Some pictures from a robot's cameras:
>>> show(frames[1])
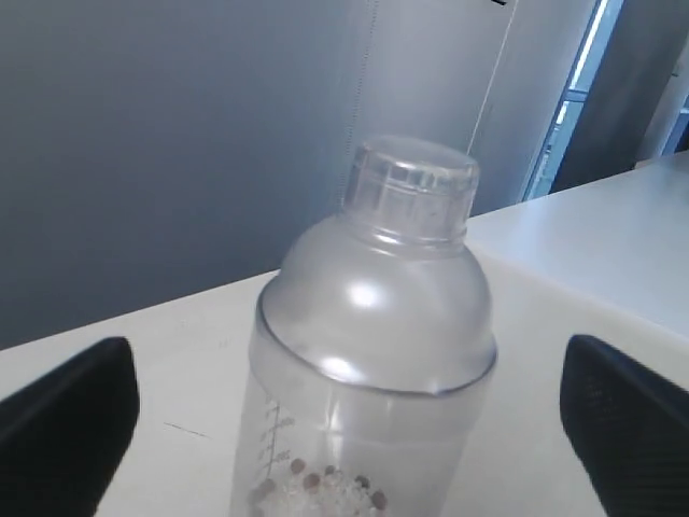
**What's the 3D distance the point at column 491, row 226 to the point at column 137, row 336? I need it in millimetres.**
~583 mm.

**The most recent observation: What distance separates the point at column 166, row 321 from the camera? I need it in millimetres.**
~458 mm.

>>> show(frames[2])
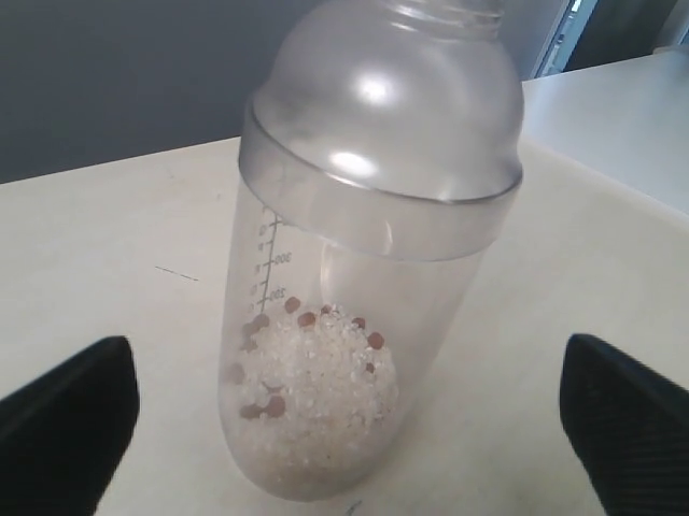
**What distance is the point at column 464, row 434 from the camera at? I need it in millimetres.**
~282 mm.

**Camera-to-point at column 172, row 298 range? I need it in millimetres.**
~314 mm.

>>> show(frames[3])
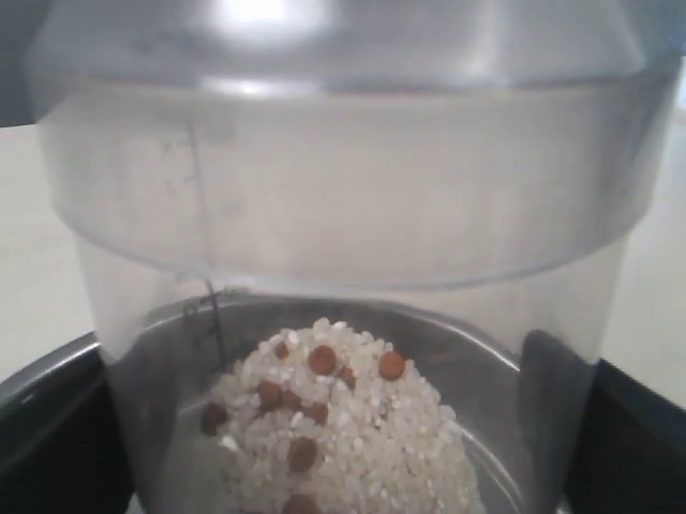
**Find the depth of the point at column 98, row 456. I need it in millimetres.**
~82 mm.

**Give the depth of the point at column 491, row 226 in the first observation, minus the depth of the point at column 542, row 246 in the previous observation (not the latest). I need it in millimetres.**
375 mm.

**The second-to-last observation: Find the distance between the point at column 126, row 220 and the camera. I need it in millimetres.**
~367 mm.

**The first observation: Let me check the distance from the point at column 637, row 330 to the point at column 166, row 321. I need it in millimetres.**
~503 mm.

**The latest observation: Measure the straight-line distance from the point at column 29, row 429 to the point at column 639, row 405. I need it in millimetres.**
~93 mm.

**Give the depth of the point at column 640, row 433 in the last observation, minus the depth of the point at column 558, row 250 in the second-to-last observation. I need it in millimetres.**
-391 mm.

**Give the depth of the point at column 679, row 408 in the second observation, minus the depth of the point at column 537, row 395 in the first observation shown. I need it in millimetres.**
-369 mm.

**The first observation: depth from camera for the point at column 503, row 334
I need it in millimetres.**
~538 mm.

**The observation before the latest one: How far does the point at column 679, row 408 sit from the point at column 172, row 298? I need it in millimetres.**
~276 mm.

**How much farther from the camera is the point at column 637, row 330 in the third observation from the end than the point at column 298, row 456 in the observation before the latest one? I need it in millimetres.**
382 mm.

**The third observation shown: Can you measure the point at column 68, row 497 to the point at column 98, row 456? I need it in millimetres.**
~9 mm.

